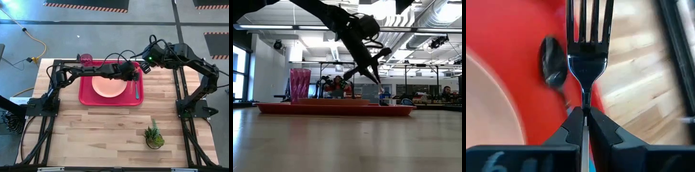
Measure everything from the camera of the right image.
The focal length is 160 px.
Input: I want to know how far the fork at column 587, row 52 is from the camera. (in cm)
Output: roughly 9.6 cm
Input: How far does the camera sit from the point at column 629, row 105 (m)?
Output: roughly 0.281 m
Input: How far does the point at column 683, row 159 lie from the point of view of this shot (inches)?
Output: roughly 1.5 in
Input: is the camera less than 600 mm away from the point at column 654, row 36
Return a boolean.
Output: true
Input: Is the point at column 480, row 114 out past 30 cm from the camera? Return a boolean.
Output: false
